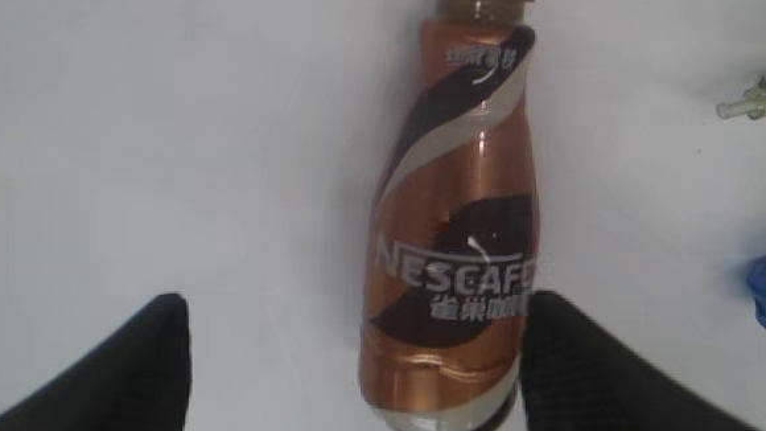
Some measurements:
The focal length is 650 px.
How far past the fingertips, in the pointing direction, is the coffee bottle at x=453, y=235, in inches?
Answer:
Estimated 3.1 in.
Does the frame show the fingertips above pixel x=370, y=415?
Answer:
Yes.
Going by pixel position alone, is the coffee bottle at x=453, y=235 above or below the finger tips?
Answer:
In the image, the coffee bottle at x=453, y=235 is above the finger tips.
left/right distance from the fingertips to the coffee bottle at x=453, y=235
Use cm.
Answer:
I'd say 3.1 cm to the right.
